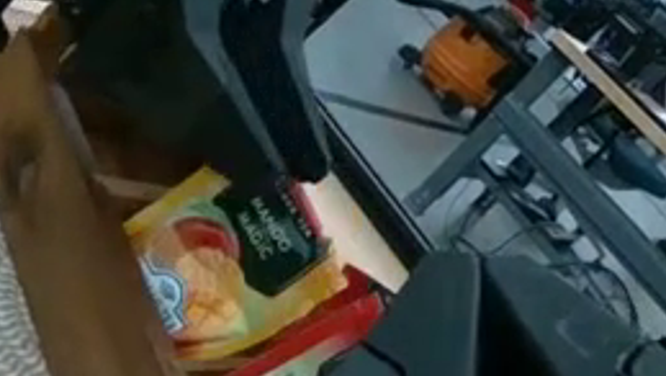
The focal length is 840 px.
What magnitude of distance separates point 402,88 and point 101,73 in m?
3.558

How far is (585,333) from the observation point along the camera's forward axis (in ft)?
0.251

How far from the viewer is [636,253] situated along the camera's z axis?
2.488m

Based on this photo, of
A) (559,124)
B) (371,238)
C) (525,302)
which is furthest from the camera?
(559,124)

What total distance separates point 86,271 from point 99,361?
30 millimetres

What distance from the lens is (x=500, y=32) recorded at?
3.764 metres

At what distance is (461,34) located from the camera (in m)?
3.873

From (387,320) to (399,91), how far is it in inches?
146.48

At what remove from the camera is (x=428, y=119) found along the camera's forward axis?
3.735 meters

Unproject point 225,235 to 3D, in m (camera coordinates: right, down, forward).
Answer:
(-0.034, 0.015, 0.275)

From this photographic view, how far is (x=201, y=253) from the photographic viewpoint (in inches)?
10.83

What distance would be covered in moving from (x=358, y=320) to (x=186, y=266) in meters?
0.058

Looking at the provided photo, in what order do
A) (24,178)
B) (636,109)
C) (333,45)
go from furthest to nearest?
(333,45) > (636,109) > (24,178)

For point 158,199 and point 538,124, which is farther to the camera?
point 538,124

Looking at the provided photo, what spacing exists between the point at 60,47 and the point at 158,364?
0.452ft

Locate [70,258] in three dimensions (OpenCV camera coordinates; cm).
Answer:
(-8.7, 2.3, 28.9)

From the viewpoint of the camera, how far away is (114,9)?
26.5 cm

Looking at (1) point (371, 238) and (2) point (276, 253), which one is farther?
(1) point (371, 238)

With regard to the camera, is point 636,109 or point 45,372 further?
point 636,109

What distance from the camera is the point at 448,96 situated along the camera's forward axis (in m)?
3.959

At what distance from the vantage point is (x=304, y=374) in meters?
0.269

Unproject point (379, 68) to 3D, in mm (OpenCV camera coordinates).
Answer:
(217, -549, 3782)

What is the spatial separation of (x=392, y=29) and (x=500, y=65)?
81.1 cm
